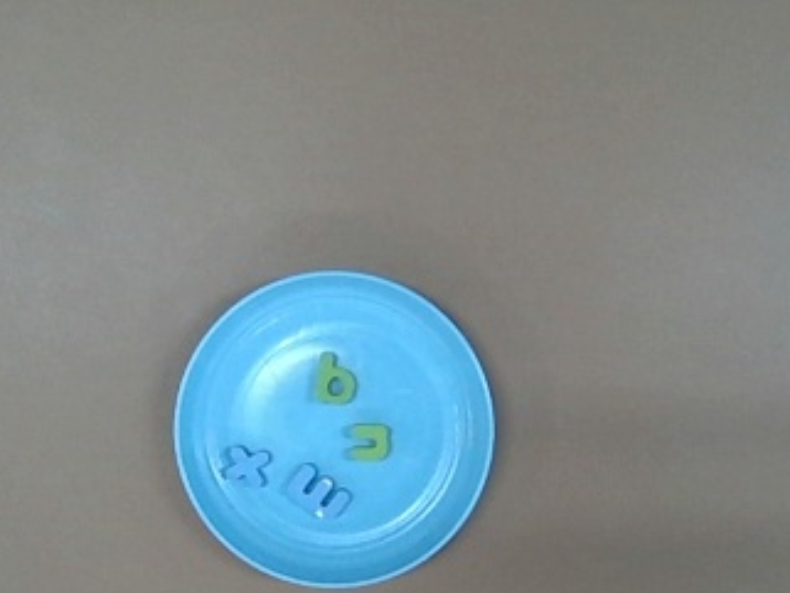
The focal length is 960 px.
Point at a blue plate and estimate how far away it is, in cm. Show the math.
Location: (335, 426)
Endpoints: (175, 430), (493, 430)
Apparent size = 493 - 175 = 318 px
Real size: about 19.9 cm
Distance = focal length * real size / apparent size = 960 * 19.9 / 318 = 60.1 cm
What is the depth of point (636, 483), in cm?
63.5
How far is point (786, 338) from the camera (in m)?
0.628
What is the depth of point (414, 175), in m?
0.608
